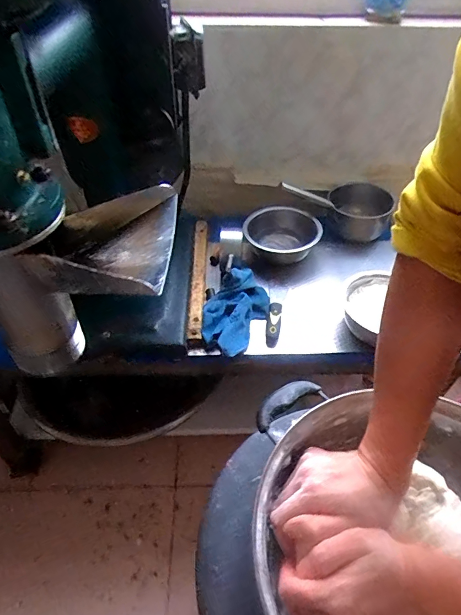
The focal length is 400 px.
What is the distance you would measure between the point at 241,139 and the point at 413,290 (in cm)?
72.6

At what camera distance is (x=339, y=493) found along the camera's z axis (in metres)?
0.33

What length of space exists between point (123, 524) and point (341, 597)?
35.48 inches

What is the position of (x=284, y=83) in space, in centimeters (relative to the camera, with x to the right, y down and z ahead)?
(11.8, -49.2, 87.6)

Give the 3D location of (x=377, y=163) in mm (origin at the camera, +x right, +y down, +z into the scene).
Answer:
(377, -370, 1024)

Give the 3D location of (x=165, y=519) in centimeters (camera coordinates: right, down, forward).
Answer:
(-17.0, 55.6, 105.1)

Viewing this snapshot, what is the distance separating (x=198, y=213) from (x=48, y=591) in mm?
965

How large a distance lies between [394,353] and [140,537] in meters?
0.94

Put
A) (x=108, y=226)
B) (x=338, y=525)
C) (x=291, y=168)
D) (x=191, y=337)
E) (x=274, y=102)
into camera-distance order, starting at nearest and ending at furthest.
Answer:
(x=338, y=525), (x=108, y=226), (x=191, y=337), (x=274, y=102), (x=291, y=168)

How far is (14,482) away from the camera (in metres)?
1.06

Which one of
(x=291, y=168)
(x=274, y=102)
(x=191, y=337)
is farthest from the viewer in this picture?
(x=291, y=168)

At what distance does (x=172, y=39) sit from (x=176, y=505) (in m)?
1.06

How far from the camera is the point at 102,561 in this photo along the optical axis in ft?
3.18

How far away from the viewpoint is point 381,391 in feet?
1.15

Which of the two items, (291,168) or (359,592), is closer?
(359,592)

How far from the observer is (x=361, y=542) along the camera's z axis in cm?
30.8

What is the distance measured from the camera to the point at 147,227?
0.45m

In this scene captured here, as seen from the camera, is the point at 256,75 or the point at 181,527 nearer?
the point at 256,75

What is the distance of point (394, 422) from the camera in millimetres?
347

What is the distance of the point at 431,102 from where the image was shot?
823mm

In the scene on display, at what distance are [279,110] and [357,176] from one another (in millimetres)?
273

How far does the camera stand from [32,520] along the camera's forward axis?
1.00 meters

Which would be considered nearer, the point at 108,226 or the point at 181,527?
the point at 108,226
